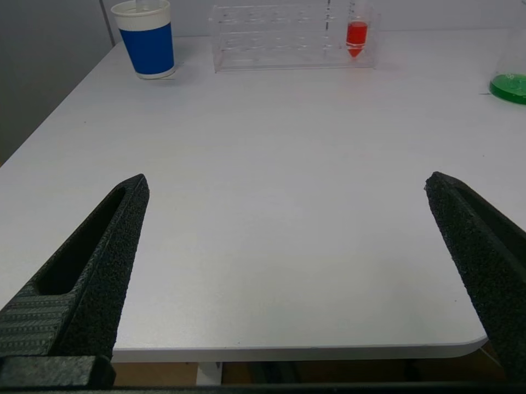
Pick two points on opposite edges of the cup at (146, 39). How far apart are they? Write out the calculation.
True size ≈ 6.7 cm
Endpoints: (123, 41), (171, 37)
Size in pixels = √((171 - 123)² + (41 - 37)²) = 48 px
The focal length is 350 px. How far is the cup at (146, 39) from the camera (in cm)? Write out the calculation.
Distance from the camera = focal length · true size / size in pixels = 350 · 6.7 / 48 = 48.9 cm
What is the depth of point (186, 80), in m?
0.524
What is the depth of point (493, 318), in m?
0.084
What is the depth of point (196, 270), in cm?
26.4
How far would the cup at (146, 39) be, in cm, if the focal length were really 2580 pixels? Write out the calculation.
Distance from the camera = focal length · true size / size in pixels = 2580 · 6.7 / 48 = 360.1 cm
